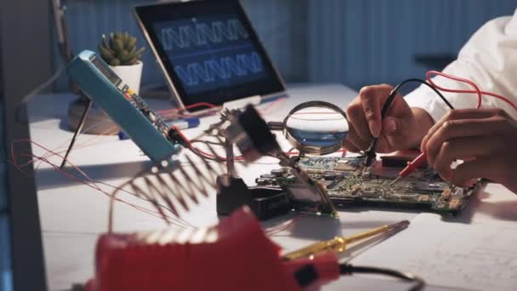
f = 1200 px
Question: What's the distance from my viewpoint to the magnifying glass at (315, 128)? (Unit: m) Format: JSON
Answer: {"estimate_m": 1.155}

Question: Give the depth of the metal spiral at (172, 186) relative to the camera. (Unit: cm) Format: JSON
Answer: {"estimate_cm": 115.4}

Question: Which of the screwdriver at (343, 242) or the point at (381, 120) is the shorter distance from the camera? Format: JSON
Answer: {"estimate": "screwdriver at (343, 242)"}

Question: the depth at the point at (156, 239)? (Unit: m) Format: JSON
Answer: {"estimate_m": 0.866}

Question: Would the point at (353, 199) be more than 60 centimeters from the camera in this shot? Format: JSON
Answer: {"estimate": true}

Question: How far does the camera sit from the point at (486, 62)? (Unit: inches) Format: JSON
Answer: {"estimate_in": 58.2}

